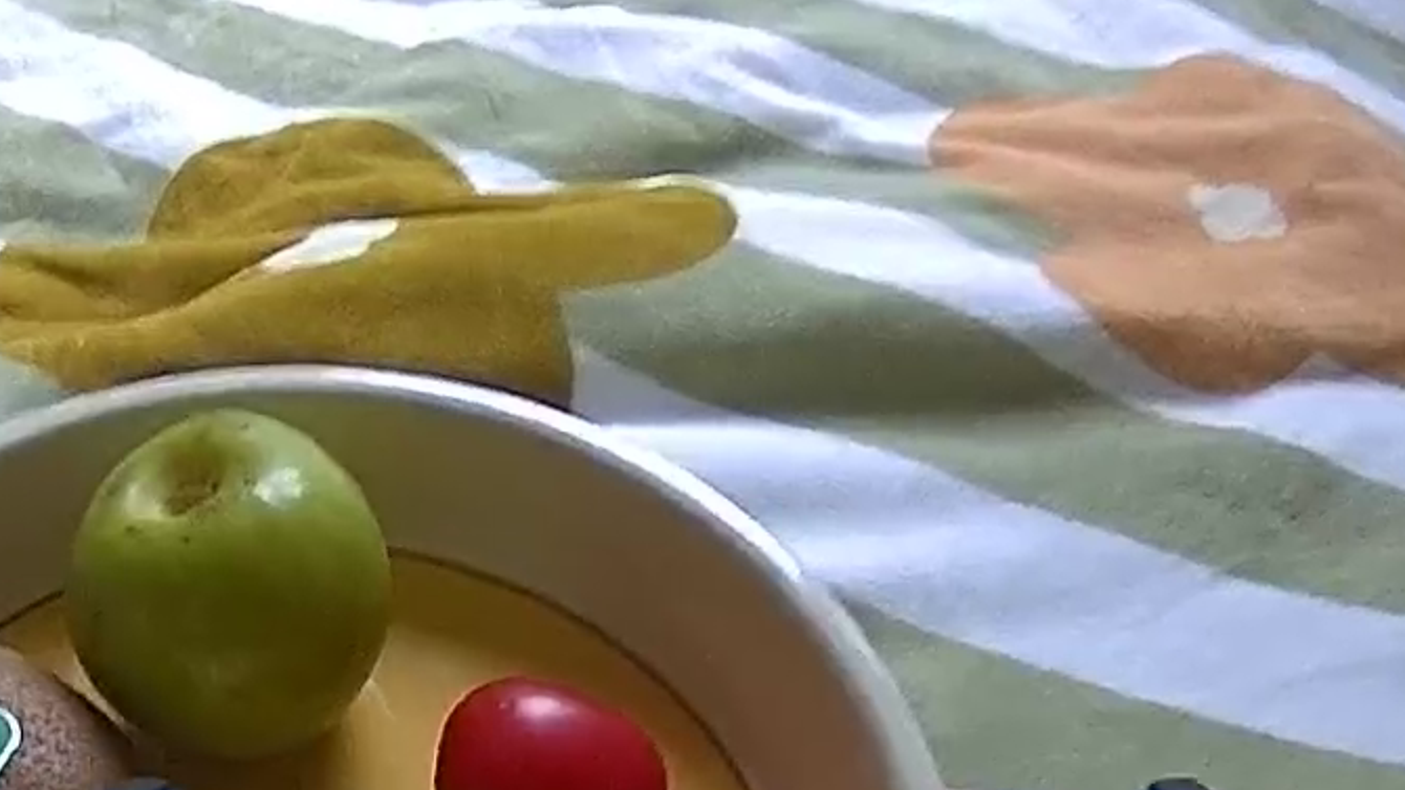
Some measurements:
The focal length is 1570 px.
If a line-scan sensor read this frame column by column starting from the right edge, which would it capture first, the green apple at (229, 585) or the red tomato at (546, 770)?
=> the red tomato
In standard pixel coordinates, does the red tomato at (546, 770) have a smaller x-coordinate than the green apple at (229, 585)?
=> no
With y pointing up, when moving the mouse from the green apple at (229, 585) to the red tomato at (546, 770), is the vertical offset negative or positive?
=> negative
